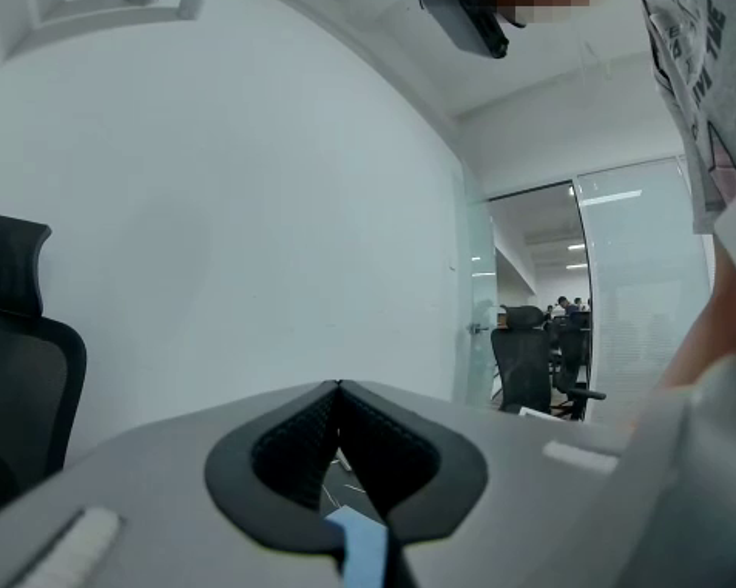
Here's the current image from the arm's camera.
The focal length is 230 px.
Report the depth value at the surface at x=519, y=85. [cm]
184.1cm
Need depth of the surface at x=298, y=147 from the camera. [cm]
71.9cm
In this picture, how far from the camera is the surface at x=335, y=219, in cm?
84.6cm
Of the surface at x=509, y=340 and the surface at x=327, y=375, which has the smaller depth?
the surface at x=327, y=375
what is distance of the surface at x=435, y=275 to the camera
[cm]
143.3cm
the depth at the surface at x=330, y=145, in cm?
83.2cm
